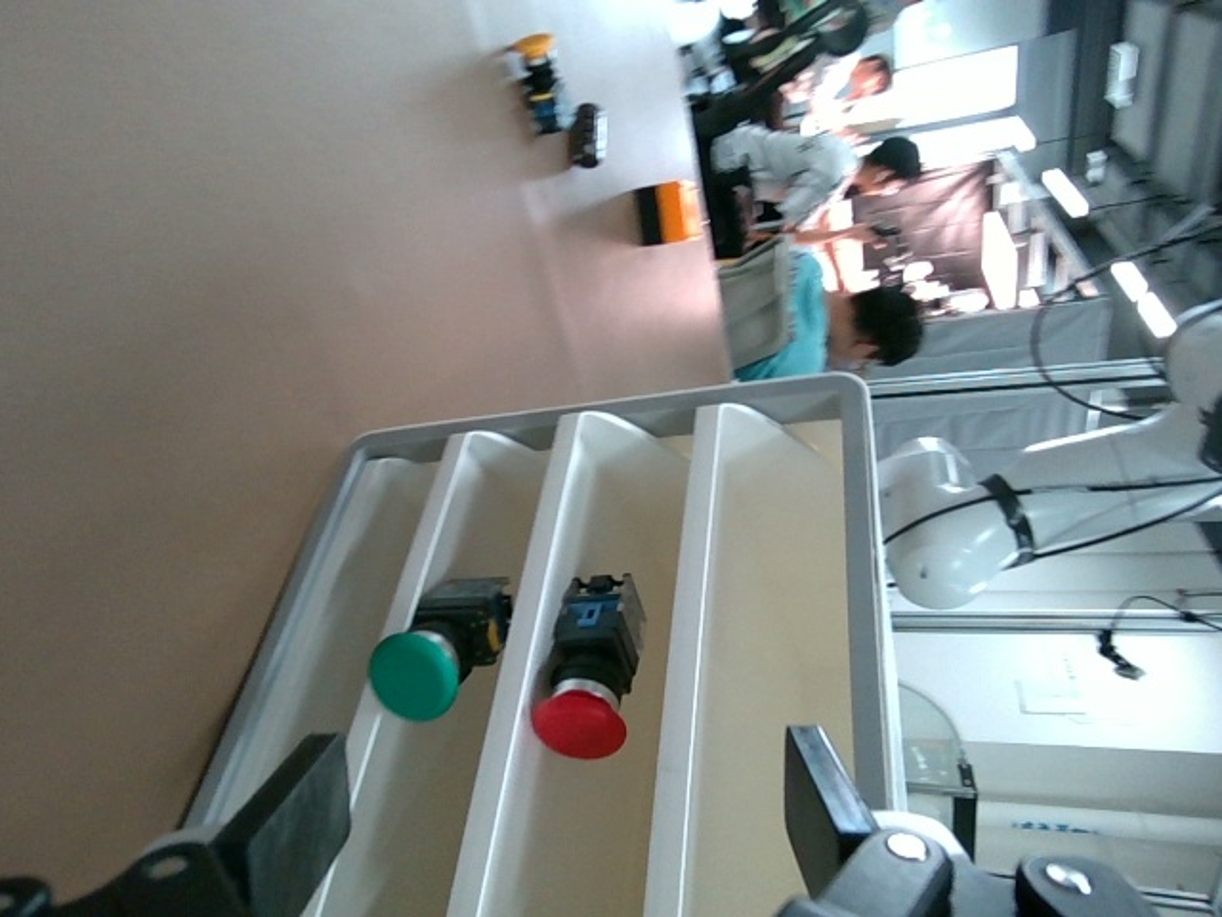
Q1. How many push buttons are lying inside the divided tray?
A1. There are two push buttons in the tray.

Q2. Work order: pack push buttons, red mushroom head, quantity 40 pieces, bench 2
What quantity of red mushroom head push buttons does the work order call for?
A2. The work order calls for 40 pieces.

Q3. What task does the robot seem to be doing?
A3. Sorting push buttons into a divided tray.

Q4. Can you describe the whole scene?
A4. A gripper is held over a divided tray on a brown table, with a green push button and a red one lying in its compartments. A few other small items, including a yellow-topped one, sit farther off on the table. The view is turned sideways, and people and a white robot arm can be seen in the background of the room.

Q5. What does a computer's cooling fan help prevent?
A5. It helps prevent the parts inside the computer from overheating.

